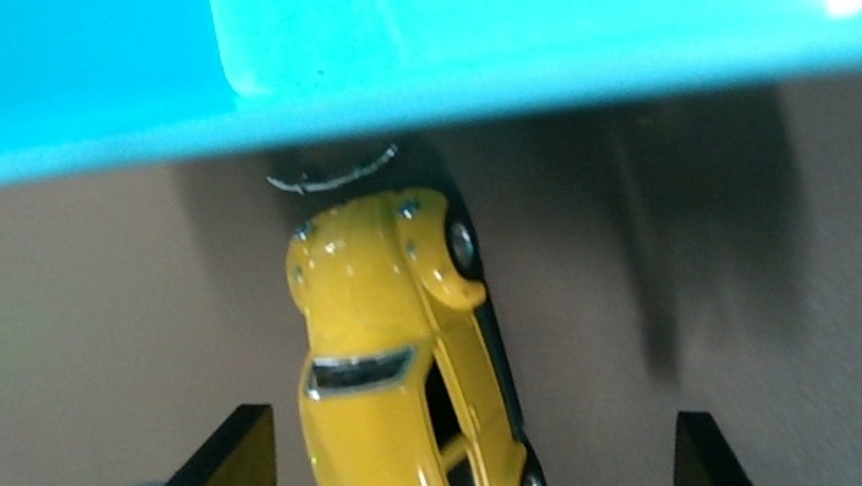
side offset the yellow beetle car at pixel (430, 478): Left by 10 mm
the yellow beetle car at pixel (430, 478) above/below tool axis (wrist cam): Down by 2 mm
